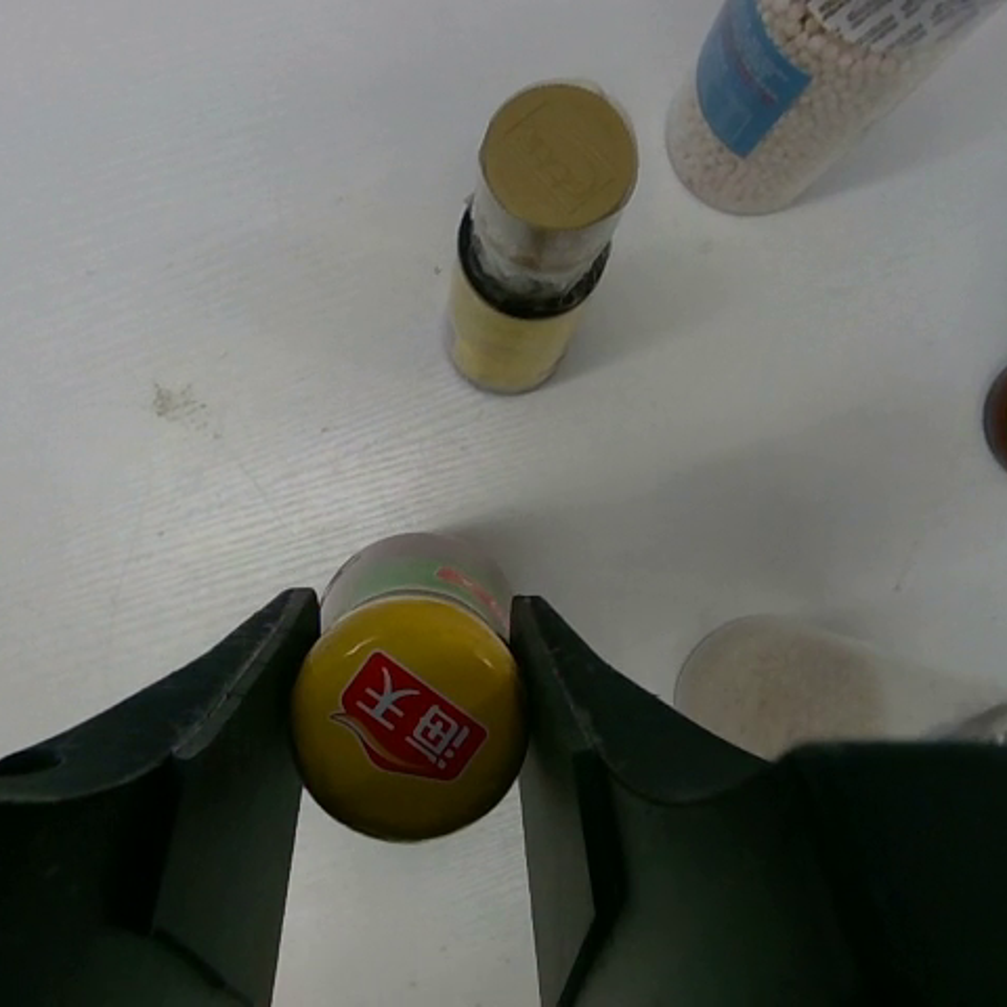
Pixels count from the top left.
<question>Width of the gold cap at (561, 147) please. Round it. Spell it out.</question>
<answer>Three centimetres.</answer>
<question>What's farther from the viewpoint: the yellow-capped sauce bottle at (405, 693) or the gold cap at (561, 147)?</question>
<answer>The gold cap.</answer>
